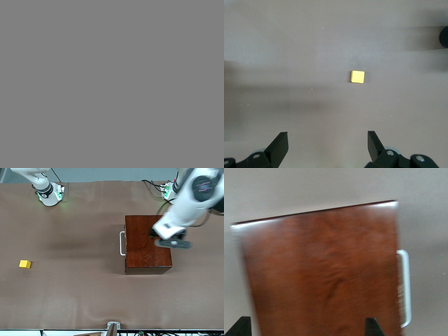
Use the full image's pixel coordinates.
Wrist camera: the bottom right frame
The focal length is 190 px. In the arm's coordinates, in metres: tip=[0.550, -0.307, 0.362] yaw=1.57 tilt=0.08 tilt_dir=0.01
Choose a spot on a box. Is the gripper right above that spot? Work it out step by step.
Box: at (323, 291)
Going straight down, the gripper lands at: (313, 275)
Gap right in the picture ~ 0.016 m
Gap up in the picture ~ -0.028 m
Picture right, in the arm's axes = (cos(yaw), sin(yaw)) = (cos(1.57), sin(1.57)) = (0.001, 1.000)
Picture up, in the arm's axes = (-sin(yaw), cos(yaw)) = (-1.000, 0.001)
Move = gap right * picture right + gap up * picture up = 0.016 * (0.001, 1.000) + (-0.028) * (-1.000, 0.001) = (0.028, 0.016) m
Goal = tip + move = (0.550, -0.307) + (0.028, 0.016) = (0.578, -0.291) m
Distance to move = sqrt(0.028**2 + 0.016**2) = 0.032 m
Lined up (within 0.02 m)? 0.032 >= 0.02, so no
